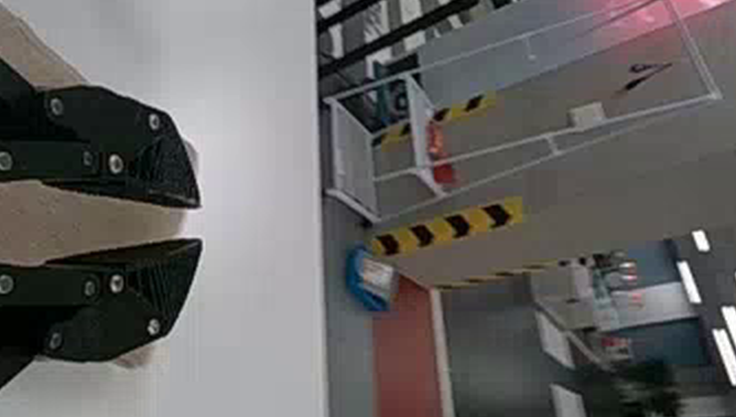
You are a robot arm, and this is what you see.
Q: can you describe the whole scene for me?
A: a black gripper reaches in from the left over a white surface, with something beige near its jaws. beyond the edge there's an indoor space that looks tilted sideways, with a pale metal frame, black and yellow striped tape and a blue item with something pale in it. bright lights show up in the background on the right.
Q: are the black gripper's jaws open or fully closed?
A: slightly open
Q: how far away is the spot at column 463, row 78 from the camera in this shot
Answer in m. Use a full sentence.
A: Judging by eye, the spot at column 463, row 78 is 2.71 metres from the camera.
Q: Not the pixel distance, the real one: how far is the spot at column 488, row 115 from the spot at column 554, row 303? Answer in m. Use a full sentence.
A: The distance of the spot at column 488, row 115 from the spot at column 554, row 303 is about 5.64 metres.
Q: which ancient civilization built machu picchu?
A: the inca
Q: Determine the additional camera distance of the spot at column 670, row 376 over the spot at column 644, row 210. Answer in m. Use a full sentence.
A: How much farther the spot at column 670, row 376 is than the spot at column 644, row 210 from the camera: 8.42 metres.
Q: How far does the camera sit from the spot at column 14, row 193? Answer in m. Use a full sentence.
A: The camera is separated from the spot at column 14, row 193 by 0.28 metres.
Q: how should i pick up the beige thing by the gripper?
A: bring the jaws around it and close them slowly so you don't squash or drop it.
